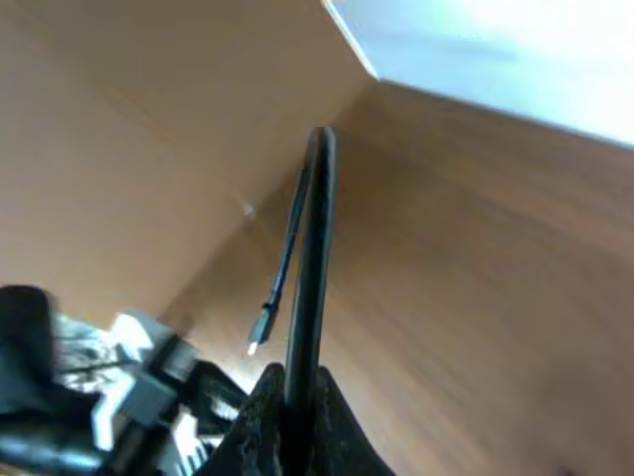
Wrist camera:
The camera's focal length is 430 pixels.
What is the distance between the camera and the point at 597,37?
Looks like 48.8 cm.
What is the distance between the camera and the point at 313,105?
Looks like 94.2 cm.
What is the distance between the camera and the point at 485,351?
Looks like 54.9 cm.
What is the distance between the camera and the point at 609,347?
Looks like 48.1 cm.
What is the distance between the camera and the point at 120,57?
Looks like 71.3 cm.
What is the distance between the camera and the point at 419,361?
Looks like 58.8 cm.
